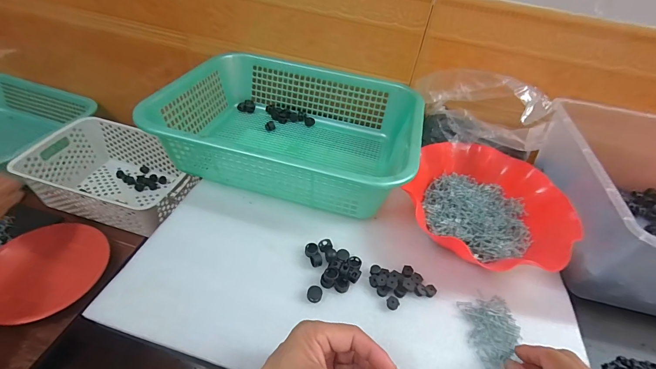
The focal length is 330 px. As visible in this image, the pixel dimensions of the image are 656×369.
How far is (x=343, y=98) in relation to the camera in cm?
63.2

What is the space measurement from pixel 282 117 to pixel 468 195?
364 millimetres

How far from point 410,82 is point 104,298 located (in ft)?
1.810

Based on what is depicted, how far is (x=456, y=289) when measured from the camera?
398 millimetres

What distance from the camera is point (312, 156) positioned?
1.883 ft

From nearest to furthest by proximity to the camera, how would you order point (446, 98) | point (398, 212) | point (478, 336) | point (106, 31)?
point (478, 336) → point (398, 212) → point (446, 98) → point (106, 31)

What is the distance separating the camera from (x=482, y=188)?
50.6 cm

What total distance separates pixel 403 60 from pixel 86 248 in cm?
72.7

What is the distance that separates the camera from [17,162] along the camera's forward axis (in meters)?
0.646

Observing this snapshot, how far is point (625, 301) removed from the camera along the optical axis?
1.298 feet

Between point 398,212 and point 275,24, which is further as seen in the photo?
point 275,24

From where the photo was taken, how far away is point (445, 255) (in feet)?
1.420

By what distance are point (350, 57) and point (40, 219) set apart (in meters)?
0.707

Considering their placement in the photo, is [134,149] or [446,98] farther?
[134,149]

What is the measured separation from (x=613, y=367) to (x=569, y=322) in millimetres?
55

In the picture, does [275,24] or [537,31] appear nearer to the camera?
[537,31]

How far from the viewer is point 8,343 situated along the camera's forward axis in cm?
51.2

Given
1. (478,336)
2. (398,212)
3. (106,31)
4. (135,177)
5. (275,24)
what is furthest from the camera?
(106,31)

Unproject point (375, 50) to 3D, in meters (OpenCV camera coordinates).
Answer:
(0.085, -0.239, 0.586)

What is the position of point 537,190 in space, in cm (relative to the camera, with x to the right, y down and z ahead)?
(30.8, 0.9, 48.4)

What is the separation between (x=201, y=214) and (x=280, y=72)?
0.338 metres

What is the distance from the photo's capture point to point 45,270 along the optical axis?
0.643 m

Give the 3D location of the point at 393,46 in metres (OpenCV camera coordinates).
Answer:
(0.112, -0.238, 0.565)
